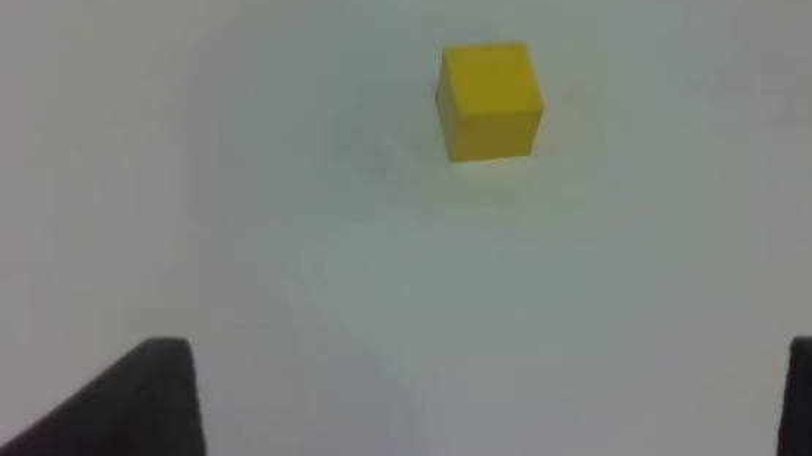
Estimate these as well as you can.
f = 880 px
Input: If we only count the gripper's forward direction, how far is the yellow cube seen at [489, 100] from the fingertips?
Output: Approx. 263 millimetres.
